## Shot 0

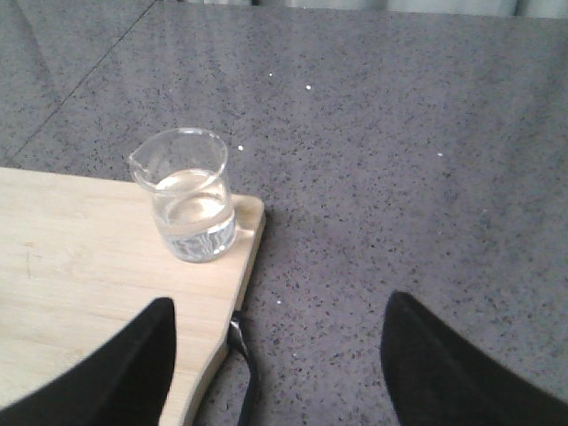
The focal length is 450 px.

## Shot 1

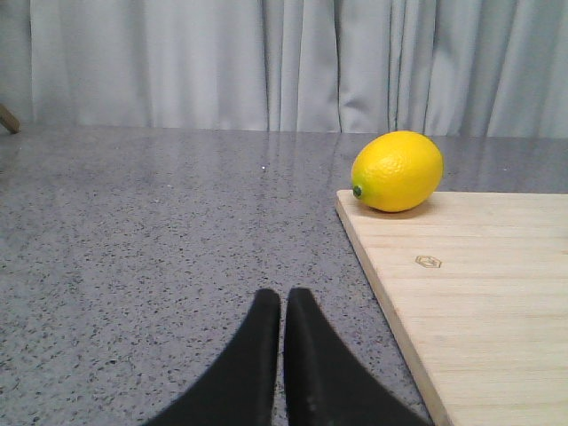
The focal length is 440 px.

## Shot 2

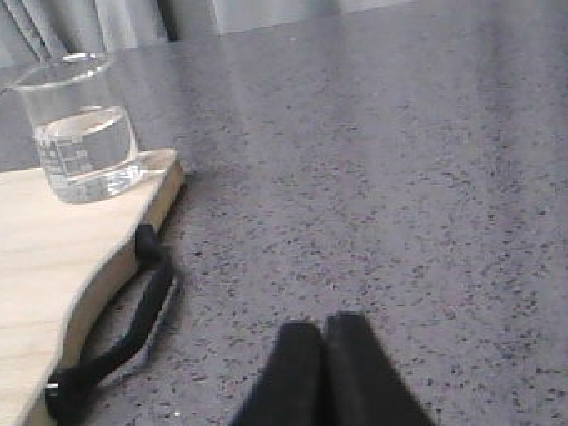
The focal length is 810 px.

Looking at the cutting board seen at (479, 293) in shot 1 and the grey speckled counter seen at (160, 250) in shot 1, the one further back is the grey speckled counter.
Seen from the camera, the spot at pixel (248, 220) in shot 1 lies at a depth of 400 mm.
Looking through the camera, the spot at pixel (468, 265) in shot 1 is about 300 mm away.
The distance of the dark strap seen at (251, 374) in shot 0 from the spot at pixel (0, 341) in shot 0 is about 127 mm.
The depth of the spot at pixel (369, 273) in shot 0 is 266 mm.
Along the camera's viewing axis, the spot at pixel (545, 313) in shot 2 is 266 mm out.
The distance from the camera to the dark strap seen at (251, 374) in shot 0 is 218 mm.
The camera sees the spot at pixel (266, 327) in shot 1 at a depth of 90 mm.
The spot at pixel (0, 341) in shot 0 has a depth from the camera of 227 mm.
